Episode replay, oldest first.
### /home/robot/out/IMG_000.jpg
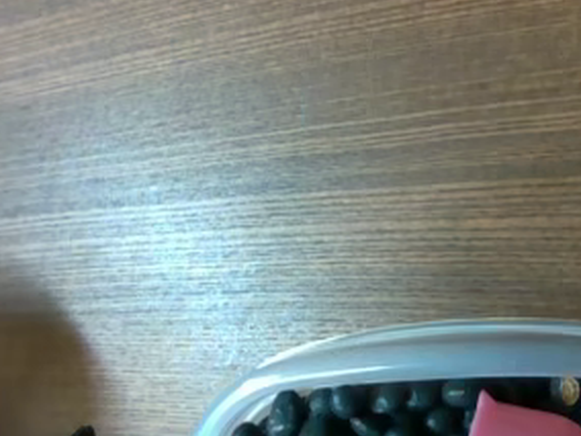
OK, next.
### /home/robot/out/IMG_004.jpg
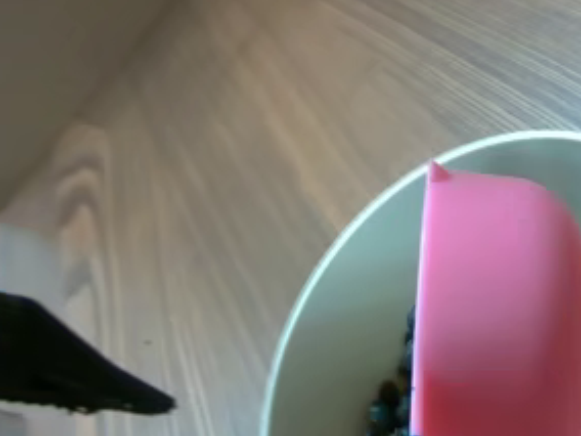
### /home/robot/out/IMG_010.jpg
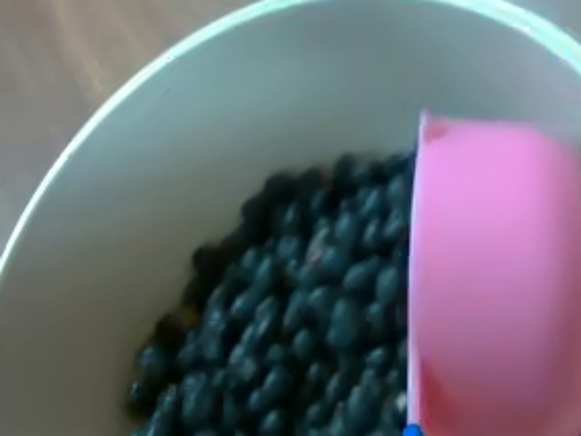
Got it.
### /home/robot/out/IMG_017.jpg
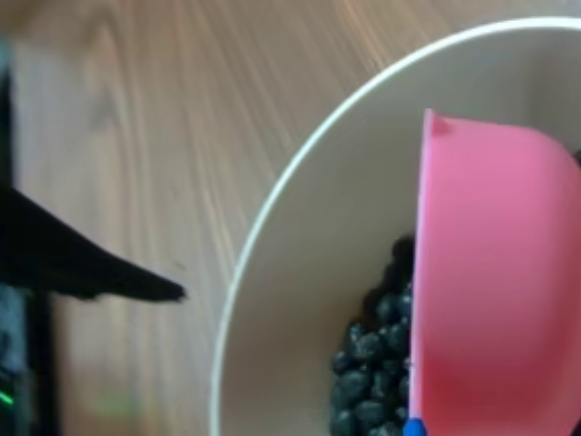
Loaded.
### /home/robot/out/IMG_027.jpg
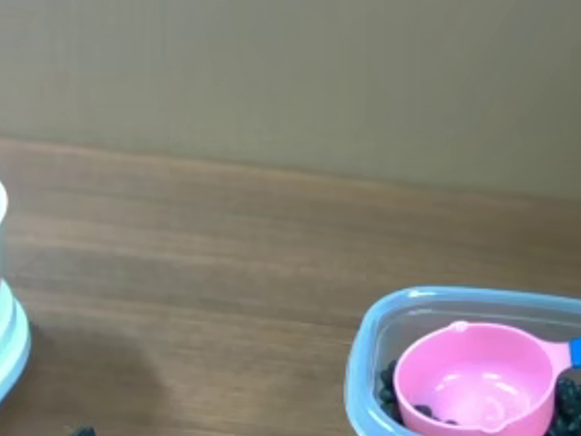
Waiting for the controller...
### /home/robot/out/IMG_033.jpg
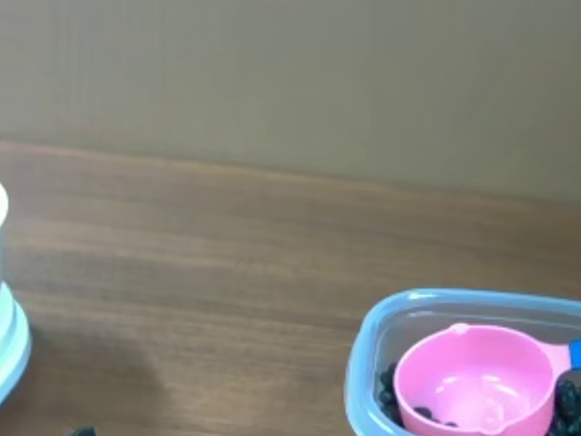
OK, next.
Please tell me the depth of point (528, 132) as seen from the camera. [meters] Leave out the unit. 0.583
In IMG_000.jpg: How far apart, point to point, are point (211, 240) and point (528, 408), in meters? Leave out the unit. 0.152
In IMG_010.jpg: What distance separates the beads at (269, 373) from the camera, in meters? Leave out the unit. 0.187
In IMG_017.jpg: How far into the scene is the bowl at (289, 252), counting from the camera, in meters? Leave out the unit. 0.197
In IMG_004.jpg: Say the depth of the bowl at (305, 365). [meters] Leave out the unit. 0.255
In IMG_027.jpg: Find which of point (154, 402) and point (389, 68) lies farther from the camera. point (389, 68)
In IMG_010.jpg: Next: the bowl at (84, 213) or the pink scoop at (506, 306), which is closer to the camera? pink scoop
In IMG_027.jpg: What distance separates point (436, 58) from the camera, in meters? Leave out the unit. 0.571
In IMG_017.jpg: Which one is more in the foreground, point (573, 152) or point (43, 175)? point (573, 152)
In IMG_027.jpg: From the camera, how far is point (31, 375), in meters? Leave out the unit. 0.385
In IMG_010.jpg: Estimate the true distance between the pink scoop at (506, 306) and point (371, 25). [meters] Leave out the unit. 0.081
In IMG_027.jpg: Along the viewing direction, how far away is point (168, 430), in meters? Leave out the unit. 0.348
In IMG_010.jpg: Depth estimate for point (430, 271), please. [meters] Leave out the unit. 0.113
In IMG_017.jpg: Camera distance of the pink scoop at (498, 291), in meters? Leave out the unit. 0.109
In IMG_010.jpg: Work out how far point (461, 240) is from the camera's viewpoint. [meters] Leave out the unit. 0.114
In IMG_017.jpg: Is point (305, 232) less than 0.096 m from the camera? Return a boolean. false
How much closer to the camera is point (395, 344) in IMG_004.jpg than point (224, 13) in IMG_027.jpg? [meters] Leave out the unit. 0.325
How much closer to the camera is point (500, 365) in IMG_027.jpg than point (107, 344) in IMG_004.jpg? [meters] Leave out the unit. 0.274
